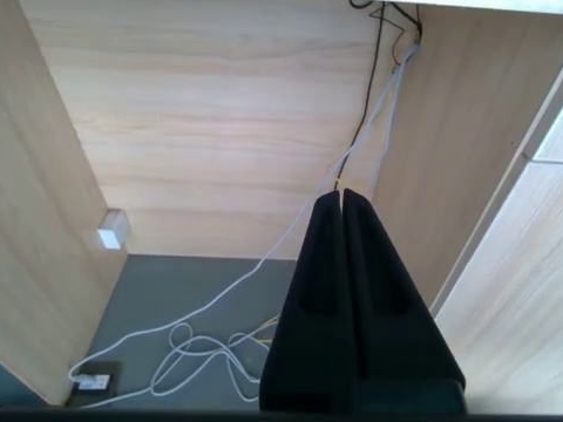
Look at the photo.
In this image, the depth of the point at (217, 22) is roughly 0.741 m.
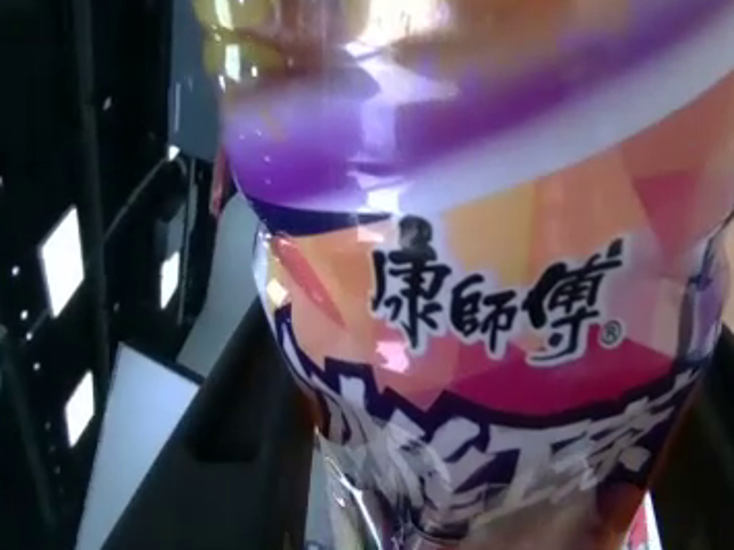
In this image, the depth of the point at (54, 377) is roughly 4.259 m.
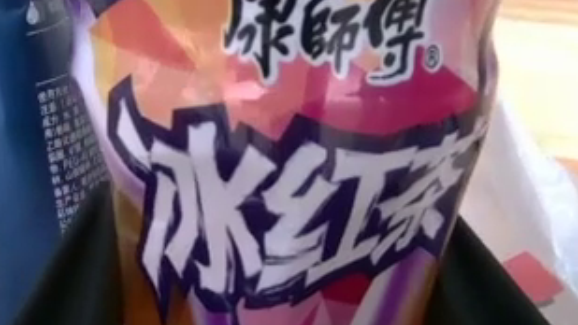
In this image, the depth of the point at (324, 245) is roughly 0.080 m.
